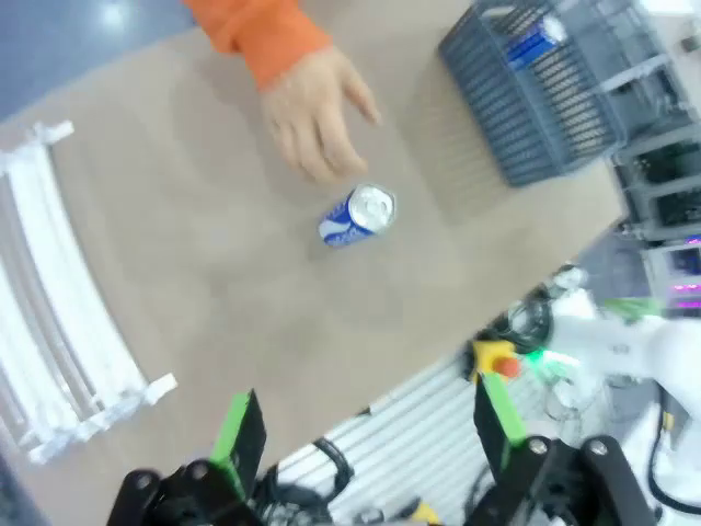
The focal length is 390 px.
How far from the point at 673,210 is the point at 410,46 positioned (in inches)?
100.68

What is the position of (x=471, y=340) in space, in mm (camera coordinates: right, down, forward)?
(221, 111, 746)

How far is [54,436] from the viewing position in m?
0.364

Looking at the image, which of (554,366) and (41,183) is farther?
(554,366)

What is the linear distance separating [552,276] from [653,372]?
327 mm

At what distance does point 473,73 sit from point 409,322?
39.4 cm

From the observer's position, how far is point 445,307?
0.568 m

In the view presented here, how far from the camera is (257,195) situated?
0.483 metres

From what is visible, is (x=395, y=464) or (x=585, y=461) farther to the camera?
(x=395, y=464)

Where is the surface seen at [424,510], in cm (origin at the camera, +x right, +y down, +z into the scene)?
(12.3, 42.1, 64.9)

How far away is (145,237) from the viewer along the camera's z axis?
1.425 ft

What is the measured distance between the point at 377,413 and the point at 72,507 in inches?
20.54

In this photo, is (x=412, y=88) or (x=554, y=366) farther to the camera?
(x=554, y=366)

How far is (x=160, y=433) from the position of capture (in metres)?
0.427

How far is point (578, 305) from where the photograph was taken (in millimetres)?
829

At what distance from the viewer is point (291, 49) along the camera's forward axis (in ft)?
1.150

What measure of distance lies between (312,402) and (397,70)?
0.504 meters

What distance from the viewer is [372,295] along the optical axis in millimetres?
530

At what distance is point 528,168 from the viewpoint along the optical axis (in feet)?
1.794

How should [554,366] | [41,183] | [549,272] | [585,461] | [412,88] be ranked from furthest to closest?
[554,366]
[549,272]
[412,88]
[41,183]
[585,461]

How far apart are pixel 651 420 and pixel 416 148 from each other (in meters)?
0.939

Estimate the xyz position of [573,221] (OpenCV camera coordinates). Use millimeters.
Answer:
(405, -116, 667)

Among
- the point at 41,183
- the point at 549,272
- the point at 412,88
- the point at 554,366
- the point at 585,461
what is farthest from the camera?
the point at 554,366
